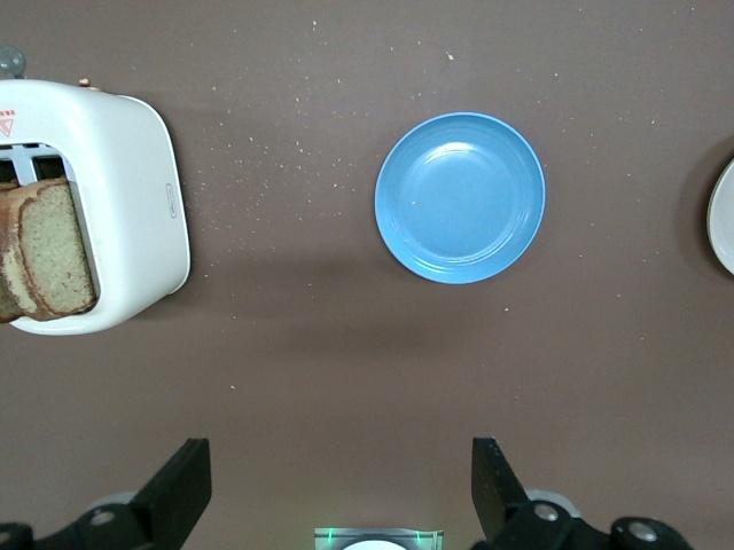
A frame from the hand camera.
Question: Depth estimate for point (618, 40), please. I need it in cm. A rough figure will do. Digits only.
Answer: 49

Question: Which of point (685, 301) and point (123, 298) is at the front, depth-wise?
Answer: point (123, 298)

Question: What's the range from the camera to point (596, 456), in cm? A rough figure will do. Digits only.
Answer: 64

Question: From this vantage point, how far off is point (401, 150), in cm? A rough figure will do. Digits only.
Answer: 51

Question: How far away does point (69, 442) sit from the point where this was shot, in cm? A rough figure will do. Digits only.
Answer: 62

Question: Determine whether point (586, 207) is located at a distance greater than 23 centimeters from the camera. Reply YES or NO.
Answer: YES

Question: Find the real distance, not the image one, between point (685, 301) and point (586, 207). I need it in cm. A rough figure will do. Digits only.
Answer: 19

